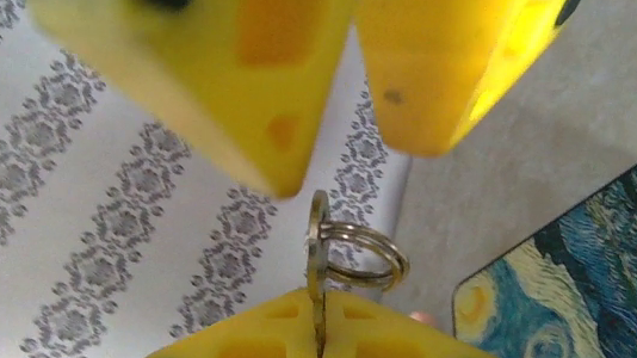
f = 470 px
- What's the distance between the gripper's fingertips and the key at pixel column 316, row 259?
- Approx. 1.4 centimeters
